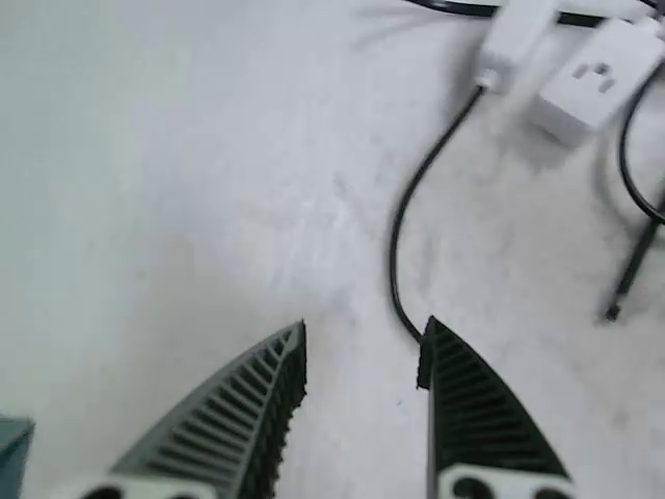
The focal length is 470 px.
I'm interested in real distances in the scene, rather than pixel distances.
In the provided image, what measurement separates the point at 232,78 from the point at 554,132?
0.172m

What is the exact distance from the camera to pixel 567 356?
178mm

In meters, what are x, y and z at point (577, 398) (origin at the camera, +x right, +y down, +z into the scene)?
(0.090, 0.054, 0.173)

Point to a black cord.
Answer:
[395, 242]

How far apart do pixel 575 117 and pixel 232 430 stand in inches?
6.87

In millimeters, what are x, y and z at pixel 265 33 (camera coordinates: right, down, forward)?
(-39, -125, 271)

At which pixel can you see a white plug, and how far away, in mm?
[514,31], 198 mm

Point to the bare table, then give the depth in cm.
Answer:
(157, 156), 26.3 cm

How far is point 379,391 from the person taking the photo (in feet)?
0.630

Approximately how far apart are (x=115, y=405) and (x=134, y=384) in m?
0.013

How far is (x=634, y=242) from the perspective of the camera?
0.185m

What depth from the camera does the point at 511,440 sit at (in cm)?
8.6

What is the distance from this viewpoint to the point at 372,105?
0.778ft

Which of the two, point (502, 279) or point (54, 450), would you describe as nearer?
point (502, 279)

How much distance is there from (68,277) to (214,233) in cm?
8.7

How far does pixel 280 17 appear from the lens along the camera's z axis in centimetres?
27.3

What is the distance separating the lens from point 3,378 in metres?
0.243

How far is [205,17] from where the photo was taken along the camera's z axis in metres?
0.289

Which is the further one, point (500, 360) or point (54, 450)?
point (54, 450)
